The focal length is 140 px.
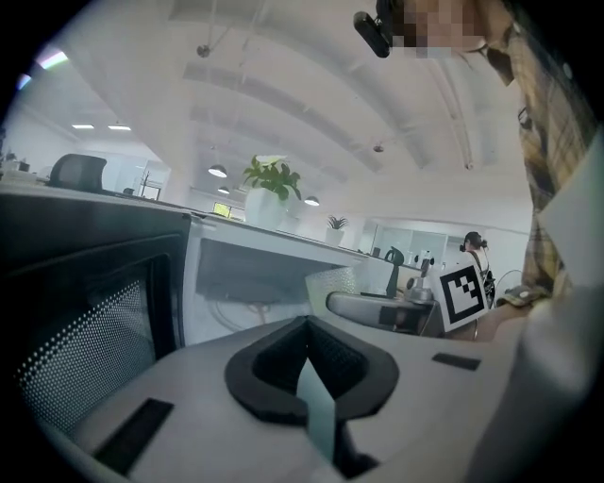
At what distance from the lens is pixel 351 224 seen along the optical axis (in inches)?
187.24

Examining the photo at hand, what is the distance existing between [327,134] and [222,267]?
3741 millimetres

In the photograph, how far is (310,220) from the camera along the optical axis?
18.183ft

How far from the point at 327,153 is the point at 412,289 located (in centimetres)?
421.6

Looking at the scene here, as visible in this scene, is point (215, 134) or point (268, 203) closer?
point (268, 203)

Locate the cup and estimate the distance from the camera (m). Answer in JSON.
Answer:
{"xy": [332, 283], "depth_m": 0.178}

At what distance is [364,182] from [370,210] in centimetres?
93.8

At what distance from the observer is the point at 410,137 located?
6.855 feet

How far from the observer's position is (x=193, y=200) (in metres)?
4.601

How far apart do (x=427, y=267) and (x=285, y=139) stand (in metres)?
4.661

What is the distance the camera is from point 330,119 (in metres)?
2.465

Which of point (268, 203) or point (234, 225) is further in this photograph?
point (268, 203)

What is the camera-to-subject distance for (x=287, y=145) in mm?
3462

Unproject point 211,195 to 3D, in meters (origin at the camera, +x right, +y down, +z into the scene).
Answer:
(-3.659, -1.876, 4.979)

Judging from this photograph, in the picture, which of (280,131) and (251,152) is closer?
(280,131)

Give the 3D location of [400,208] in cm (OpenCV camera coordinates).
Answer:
(262.6, -93.3, 335.4)

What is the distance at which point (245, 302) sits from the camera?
0.346m

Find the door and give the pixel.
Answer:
(85, 292)

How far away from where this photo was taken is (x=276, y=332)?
8.0 centimetres
